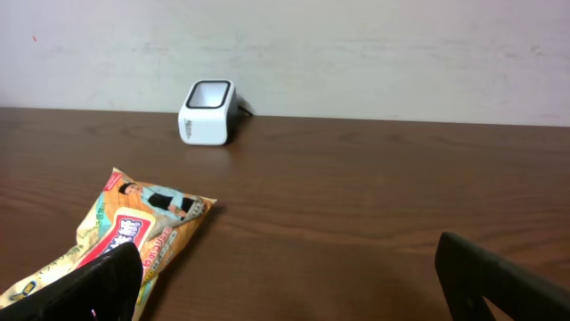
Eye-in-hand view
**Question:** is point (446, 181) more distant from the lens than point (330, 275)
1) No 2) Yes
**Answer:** 2) Yes

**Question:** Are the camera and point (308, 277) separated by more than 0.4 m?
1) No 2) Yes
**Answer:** 1) No

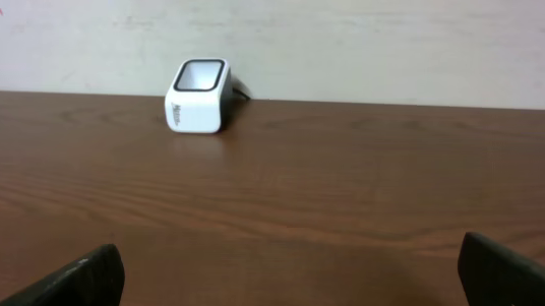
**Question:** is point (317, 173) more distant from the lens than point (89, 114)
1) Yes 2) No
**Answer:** 2) No

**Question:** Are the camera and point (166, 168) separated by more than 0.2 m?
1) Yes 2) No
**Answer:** 1) Yes

